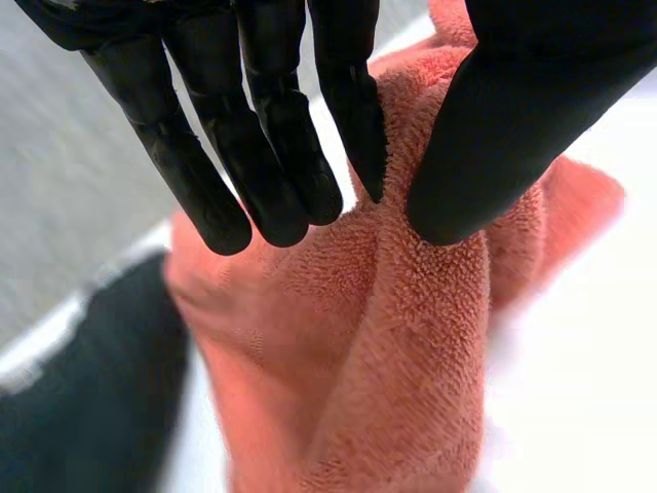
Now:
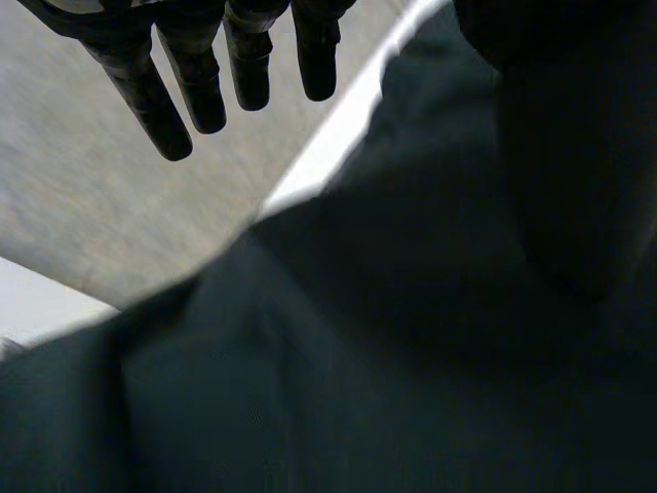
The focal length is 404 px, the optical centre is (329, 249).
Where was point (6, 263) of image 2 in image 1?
out of view
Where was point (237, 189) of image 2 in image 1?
[1, 319]
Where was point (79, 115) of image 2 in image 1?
out of view
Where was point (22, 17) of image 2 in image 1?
out of view
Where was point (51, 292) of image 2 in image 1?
out of view
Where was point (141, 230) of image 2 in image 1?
out of view
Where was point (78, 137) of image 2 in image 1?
out of view
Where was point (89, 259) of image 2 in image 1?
out of view
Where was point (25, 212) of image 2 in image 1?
out of view
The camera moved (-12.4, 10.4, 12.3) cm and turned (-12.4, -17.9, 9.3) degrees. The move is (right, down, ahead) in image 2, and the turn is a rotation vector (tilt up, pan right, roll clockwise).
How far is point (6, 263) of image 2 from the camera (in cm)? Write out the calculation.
In image 1: out of view, so can't triangulate
Depth ≈ 47.8 cm
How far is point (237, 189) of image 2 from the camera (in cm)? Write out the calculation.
In image 1: (1, 319)
Lens distortion: small
Without the rotation = (1, 319) rotated by (12.4, 17.9, -9.3) degrees = (183, 260)
Shift in y = 260 − 189 = 71 px
Pixels from centre = 260 − 249 = 11 px
Depth = (focal length × move down − pixels from centre × move ahead) / shift = (404 × 10.4 − 11 × 12.3) / 71 = (4201.6 − 135.3) / 71 = 4066.3 / 71 = 57.3 cm
